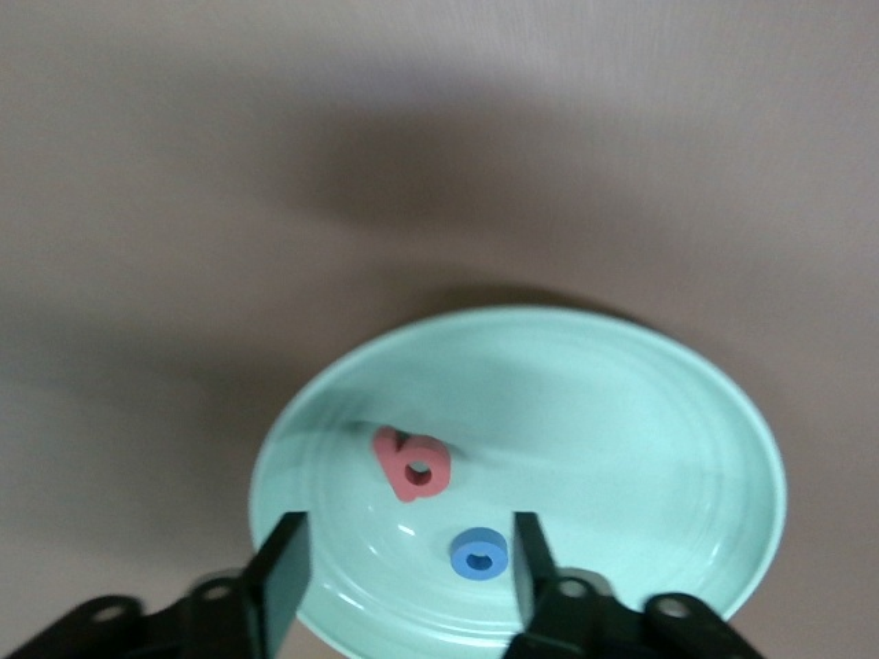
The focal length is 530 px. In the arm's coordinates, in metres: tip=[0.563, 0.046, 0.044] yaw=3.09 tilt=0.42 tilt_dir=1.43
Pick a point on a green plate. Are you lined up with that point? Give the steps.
Green plate: at (574, 418)
Spot straight below the gripper: (419, 448)
Error right in the image ≈ 0.058 m
Error up in the image ≈ 0.010 m
Image right, in the arm's axes = (cos(yaw), sin(yaw)) = (cos(3.09), sin(3.09)) = (-0.999, 0.052)
Image up, in the arm's axes = (-sin(yaw), cos(yaw)) = (-0.052, -0.999)
Move = error right × image right + error up × image up = 0.058 × (-0.999, 0.052) + 0.010 × (-0.052, -0.999) = (-0.058, -0.007) m
Goal = tip + move = (0.563, 0.046) + (-0.058, -0.007) = (0.505, 0.039) m
Distance to move = √((-0.058)² + (-0.007)²) = 0.058 m
Lined up (within 0.02 m)? 0.058 ≥ 0.02, so no
